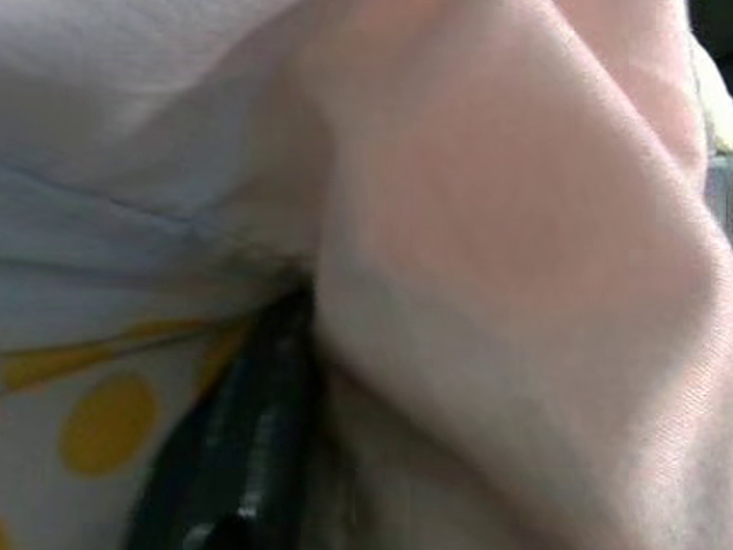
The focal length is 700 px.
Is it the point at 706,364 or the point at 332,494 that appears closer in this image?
the point at 706,364

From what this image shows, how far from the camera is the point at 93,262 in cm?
8.7

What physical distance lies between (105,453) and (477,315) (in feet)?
0.168

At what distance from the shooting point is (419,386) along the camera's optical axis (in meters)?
0.075

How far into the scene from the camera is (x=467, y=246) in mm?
70

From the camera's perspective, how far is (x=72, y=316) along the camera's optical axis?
90 millimetres

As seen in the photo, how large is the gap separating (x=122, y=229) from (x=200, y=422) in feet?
0.082

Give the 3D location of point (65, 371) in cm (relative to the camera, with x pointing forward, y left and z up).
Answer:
(9.2, 3.8, -1.2)

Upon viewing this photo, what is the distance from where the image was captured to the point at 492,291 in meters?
0.068

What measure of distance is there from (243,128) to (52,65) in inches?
0.83

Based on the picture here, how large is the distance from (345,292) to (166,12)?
35mm

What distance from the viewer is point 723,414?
0.060 meters

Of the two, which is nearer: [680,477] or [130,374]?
[680,477]

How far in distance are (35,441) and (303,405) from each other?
0.035m

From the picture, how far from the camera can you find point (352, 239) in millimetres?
77

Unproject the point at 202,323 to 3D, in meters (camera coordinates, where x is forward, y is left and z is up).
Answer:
(0.097, 0.022, -0.006)

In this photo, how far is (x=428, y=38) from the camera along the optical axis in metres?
0.067

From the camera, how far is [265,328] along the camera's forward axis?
8.7 centimetres

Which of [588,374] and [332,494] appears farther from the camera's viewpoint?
[332,494]

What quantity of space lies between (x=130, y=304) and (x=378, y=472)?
0.039 metres

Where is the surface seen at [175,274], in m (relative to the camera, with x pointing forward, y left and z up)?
(0.093, 0.025, 0.000)
